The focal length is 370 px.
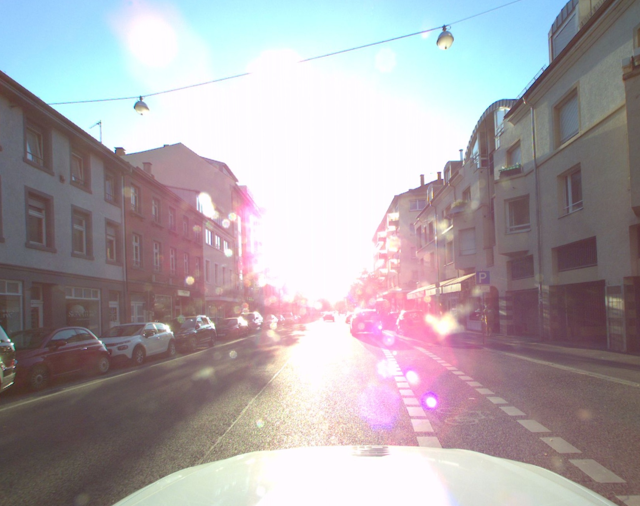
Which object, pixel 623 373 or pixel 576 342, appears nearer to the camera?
pixel 623 373

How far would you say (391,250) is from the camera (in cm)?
5682

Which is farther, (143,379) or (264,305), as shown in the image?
(264,305)

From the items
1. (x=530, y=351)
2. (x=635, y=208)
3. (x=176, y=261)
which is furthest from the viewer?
(x=176, y=261)

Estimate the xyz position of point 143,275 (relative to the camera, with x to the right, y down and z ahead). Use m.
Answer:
(-10.21, 1.43, 22.91)

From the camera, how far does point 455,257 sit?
77.8ft

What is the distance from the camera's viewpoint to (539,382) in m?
6.98

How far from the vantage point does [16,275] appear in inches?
555

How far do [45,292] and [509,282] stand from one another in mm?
20771

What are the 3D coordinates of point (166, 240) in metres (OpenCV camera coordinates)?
(-10.18, -0.73, 26.51)

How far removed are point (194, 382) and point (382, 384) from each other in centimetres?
439

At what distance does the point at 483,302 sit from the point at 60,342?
1999 cm

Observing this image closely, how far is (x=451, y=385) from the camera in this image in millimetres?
7083

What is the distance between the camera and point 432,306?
110ft

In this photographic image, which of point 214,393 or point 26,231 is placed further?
point 26,231

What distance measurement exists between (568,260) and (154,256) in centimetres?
2312

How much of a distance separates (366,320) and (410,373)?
1392 cm

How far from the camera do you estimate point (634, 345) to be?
33.8 feet

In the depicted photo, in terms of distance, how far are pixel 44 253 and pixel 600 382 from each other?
733 inches

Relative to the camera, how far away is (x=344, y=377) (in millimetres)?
8434

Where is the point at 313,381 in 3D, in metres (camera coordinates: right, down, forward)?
(-0.14, 2.80, 8.01)

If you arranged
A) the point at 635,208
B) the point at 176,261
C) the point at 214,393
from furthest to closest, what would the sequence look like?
the point at 176,261 > the point at 635,208 > the point at 214,393

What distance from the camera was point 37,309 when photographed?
51.2ft
